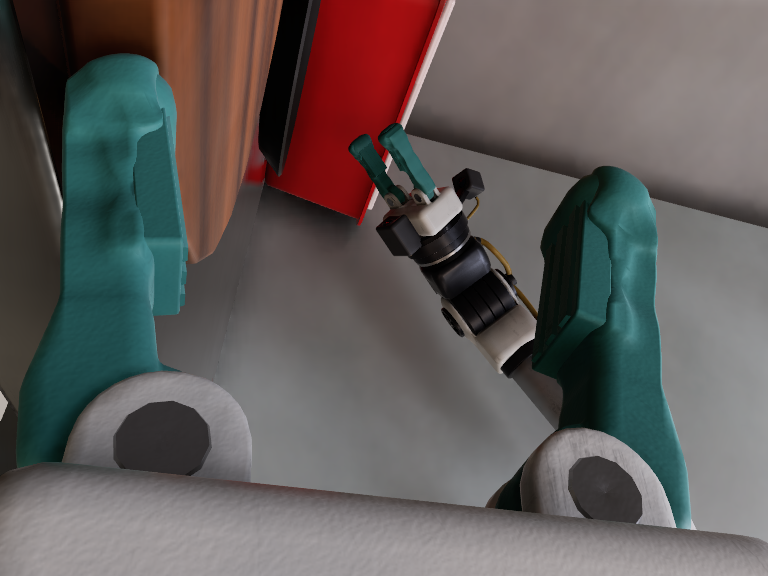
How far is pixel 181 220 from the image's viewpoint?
0.290 ft

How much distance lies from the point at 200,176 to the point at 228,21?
0.126ft

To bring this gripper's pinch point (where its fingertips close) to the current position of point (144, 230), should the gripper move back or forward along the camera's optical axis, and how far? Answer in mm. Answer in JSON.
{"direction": "back", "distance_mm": 38}

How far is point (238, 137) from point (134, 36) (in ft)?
0.44

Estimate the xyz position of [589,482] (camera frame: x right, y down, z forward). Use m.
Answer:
(0.024, 0.023, 0.074)

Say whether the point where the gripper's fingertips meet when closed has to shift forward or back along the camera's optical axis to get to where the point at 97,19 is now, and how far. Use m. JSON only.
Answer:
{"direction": "back", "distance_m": 0.021}

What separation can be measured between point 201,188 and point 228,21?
4.3 centimetres

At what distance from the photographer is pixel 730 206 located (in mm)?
1183

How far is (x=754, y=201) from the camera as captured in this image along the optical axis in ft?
3.83

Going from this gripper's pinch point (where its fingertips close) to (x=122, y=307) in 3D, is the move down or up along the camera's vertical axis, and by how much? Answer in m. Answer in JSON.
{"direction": "down", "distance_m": 0.026}

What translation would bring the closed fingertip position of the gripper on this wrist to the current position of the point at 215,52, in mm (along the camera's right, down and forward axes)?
(-37, -30, 25)

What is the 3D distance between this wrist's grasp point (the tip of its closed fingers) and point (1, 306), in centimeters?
10.5

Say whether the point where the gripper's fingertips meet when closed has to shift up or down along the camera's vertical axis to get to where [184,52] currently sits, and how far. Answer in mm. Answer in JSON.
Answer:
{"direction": "up", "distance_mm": 18}

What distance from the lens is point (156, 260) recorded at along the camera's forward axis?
85 mm

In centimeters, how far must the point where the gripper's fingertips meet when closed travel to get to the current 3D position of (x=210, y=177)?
7.9

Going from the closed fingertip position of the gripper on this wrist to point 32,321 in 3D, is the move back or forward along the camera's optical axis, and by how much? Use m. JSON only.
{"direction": "forward", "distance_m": 0.043}

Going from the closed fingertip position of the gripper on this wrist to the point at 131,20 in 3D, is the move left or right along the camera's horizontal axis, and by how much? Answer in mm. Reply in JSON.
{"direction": "left", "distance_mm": 38}

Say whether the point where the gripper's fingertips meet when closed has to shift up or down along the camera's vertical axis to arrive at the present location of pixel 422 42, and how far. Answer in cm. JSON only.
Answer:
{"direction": "up", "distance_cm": 21.1}

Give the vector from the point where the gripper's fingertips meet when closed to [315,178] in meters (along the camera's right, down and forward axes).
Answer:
(-0.084, -0.112, 0.671)

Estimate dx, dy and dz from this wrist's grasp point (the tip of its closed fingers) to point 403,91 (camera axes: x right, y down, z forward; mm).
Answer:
(22, -180, 539)
